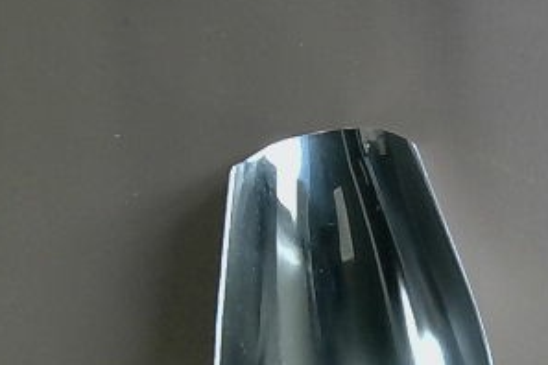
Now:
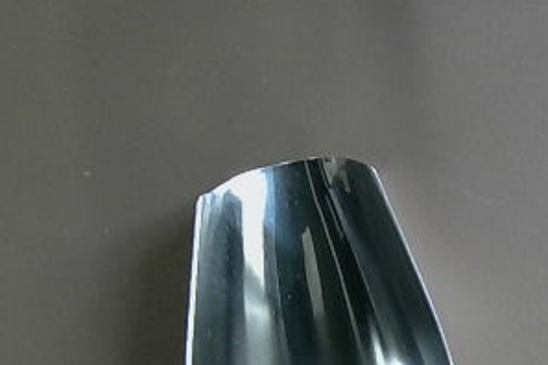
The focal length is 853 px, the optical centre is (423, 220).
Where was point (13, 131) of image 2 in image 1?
[39, 90]
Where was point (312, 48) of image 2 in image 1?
[352, 13]
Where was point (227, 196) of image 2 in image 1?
[261, 165]
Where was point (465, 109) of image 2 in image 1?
[511, 83]
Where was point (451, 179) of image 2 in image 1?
[492, 156]
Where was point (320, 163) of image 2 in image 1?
[356, 131]
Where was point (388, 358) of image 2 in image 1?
[421, 336]
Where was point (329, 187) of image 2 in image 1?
[365, 155]
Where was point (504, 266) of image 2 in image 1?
[545, 248]
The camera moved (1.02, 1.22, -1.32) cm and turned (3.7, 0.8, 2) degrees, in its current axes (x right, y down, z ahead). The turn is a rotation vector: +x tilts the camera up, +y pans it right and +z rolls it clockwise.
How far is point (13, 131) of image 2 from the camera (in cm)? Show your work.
Match in image 1: (39, 90)
Lens distortion: small
Corrected for the turn = (39, 90) rotated by (-3.7, -0.8, -2) degrees = (24, 159)
Shift in y = 159 − 131 = 28 px
Pixels from centre = 159 − 220 = -61 px
Depth = (focal length × move down − pixels from centre × move ahead) / shift = (853 × 1.22 − (-61) × (-1.32)) / 28 = (1040.66 − 80.52) / 28 = 960.14 / 28 = 34.3 cm
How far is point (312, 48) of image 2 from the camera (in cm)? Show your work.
Match in image 1: (352, 13)
Lens distortion: small
Corrected for the turn = (352, 13) rotated by (-3.7, -0.8, -2) degrees = (335, 73)
Shift in y = 73 − 48 = 25 px
Pixels from centre = 73 − 220 = -147 px
Depth = (focal length × move down − pixels from centre × move ahead) / shift = (853 × 1.22 − (-147) × (-1.32)) / 25 = (1040.66 − 194.04) / 25 = 846.62 / 25 = 33.9 cm
